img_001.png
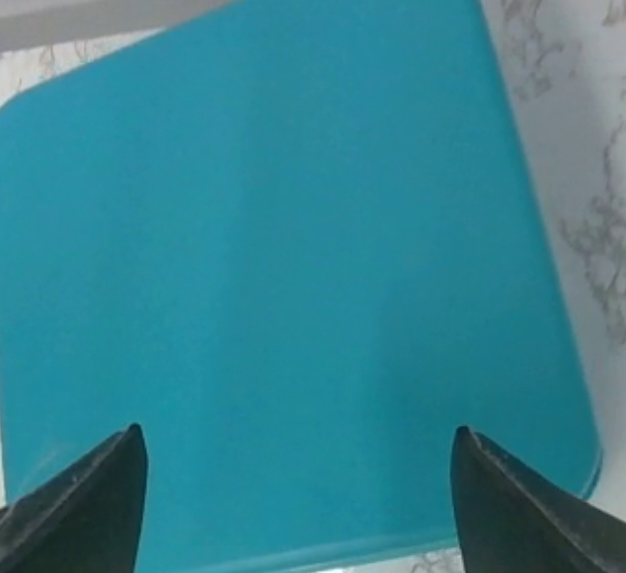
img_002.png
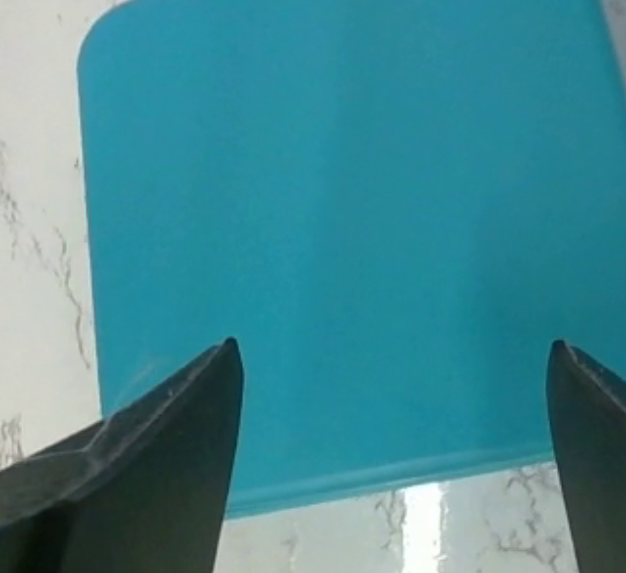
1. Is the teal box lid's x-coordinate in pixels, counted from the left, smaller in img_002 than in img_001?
no
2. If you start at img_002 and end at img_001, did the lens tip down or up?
up
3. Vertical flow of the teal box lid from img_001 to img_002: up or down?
up
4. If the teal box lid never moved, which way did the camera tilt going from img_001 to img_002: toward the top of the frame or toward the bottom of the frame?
toward the bottom of the frame
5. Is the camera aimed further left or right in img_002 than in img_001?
left
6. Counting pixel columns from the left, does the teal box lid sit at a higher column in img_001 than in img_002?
no
